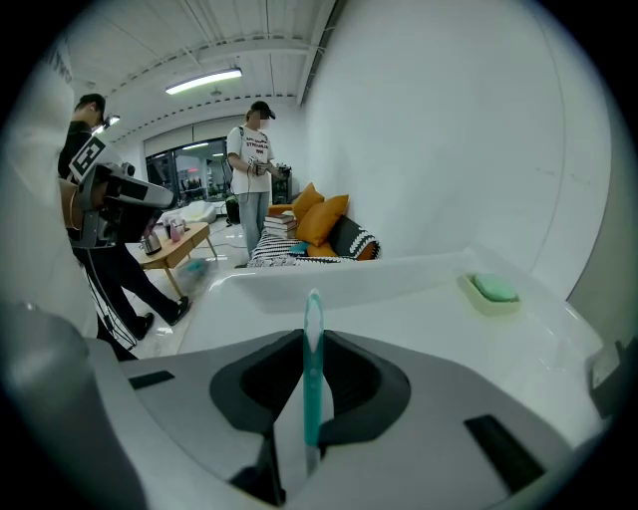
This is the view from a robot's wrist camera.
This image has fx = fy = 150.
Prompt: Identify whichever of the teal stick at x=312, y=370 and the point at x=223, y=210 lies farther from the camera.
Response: Looks like the point at x=223, y=210.

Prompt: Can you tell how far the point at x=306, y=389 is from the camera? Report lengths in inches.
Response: It's roughly 3.7 in from the lens.

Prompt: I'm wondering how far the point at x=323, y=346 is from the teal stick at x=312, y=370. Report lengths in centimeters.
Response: They're about 2.2 cm apart.

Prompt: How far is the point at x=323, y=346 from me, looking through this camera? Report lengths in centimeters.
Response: Looks like 10.1 cm.

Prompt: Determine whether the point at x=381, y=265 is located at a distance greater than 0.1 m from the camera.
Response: Yes

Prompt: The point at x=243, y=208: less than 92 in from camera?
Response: Yes

